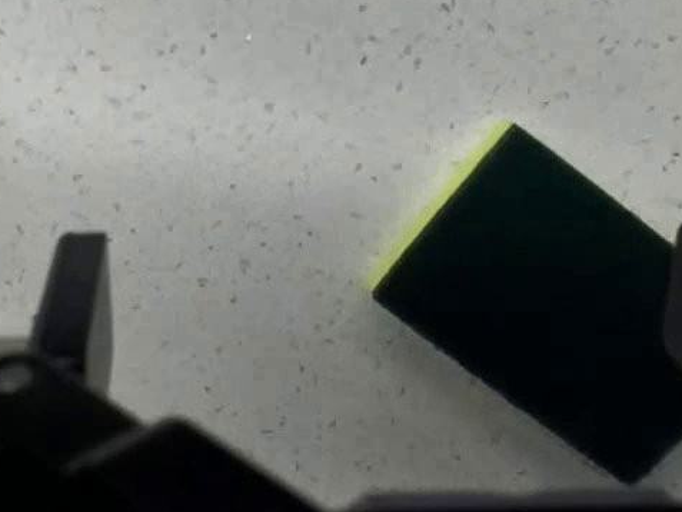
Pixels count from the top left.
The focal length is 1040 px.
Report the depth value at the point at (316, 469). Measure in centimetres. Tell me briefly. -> 37.0 cm.
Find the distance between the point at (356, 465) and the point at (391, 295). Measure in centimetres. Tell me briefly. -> roughly 6.9 cm
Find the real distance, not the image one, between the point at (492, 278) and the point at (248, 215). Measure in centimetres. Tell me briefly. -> Just about 7.9 cm.
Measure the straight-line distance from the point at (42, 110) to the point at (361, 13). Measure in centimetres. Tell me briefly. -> Somewhere around 10.5 cm.
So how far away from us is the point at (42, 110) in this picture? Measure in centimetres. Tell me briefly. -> Estimated at 31.9 cm.
